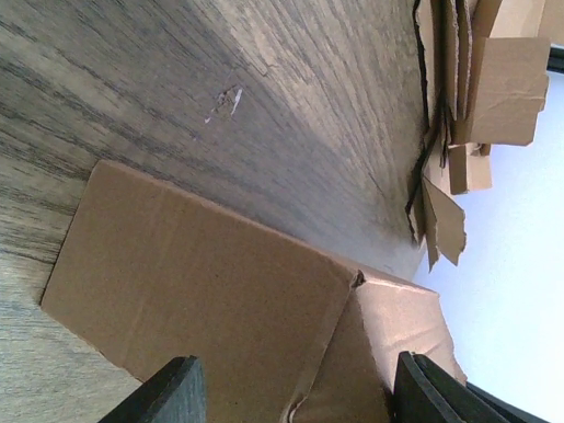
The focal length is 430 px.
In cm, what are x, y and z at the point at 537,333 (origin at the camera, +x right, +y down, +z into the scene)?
(41.3, 19.8, 67.0)

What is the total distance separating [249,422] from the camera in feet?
0.324

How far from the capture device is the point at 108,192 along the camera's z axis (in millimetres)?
132

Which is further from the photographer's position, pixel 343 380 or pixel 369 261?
pixel 369 261

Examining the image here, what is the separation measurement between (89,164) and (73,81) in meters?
0.025

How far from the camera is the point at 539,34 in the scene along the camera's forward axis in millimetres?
671

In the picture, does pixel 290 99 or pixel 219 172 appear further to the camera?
pixel 290 99

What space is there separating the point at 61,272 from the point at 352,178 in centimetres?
22.8

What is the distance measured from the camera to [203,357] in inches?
4.25

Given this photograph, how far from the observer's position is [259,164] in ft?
0.691

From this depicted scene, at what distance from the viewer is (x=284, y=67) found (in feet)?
0.656

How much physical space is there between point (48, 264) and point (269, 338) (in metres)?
0.077

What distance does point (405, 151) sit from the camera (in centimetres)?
41.5

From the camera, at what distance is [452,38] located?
30.9 centimetres

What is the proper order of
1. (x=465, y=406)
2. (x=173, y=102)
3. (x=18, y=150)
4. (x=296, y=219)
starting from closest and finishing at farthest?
(x=465, y=406) < (x=18, y=150) < (x=173, y=102) < (x=296, y=219)

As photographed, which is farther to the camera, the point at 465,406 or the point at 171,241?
the point at 171,241

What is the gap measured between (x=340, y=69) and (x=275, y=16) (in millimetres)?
72

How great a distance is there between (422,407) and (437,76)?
13.64 inches

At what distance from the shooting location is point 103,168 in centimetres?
13.4

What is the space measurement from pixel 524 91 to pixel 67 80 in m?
0.347

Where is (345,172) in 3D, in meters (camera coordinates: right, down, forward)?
(0.045, -0.027, 0.305)

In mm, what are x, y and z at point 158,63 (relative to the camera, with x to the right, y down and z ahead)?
(-40, -48, 141)

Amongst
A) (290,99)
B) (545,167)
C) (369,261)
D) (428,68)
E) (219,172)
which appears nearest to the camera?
(219,172)
